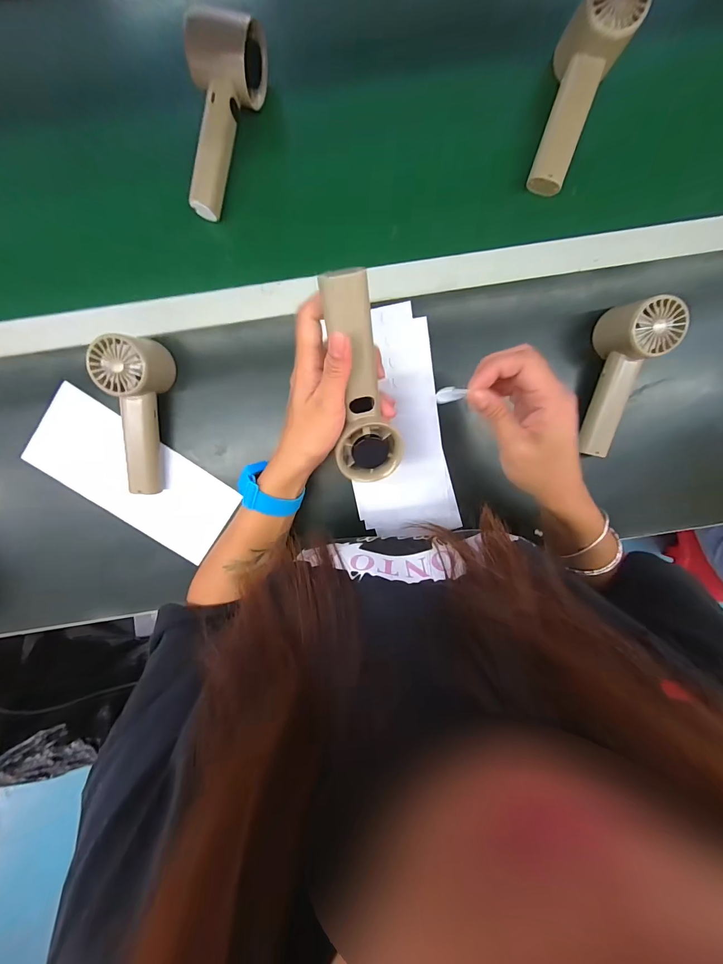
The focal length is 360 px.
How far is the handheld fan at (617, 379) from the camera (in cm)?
38.2
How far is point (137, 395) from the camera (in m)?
0.347
